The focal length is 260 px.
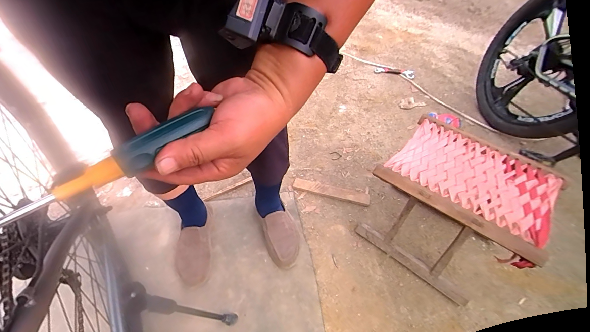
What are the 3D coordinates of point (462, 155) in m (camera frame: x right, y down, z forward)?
(0.372, -0.024, 0.586)

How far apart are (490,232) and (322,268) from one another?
405 mm

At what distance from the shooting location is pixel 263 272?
0.714 meters

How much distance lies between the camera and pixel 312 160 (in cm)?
97.3

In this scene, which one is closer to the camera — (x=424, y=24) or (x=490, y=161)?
(x=490, y=161)

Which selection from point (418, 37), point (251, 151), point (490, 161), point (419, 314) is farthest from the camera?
point (418, 37)

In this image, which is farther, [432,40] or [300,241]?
[432,40]

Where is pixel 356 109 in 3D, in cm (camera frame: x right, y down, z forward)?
(26.6, -24.6, 113.9)

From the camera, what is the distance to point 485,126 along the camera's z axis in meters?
1.025

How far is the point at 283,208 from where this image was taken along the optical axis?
2.580 ft

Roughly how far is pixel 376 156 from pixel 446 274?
427 millimetres

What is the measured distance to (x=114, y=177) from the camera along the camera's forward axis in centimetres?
19.7

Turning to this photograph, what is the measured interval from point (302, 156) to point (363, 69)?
65.6 centimetres

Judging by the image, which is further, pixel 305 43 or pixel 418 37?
pixel 418 37

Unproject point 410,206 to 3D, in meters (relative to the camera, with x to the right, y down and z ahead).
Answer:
(0.304, 0.105, 0.692)

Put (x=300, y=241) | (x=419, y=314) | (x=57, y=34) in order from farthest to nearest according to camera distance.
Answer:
(x=300, y=241), (x=419, y=314), (x=57, y=34)

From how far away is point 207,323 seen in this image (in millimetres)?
633

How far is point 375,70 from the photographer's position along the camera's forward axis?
1343 mm

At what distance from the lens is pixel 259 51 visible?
258mm

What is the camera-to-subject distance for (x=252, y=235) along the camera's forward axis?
782 mm

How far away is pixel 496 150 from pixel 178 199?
30.58 inches

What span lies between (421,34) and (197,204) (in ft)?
5.191

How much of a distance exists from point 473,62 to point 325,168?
3.390 feet
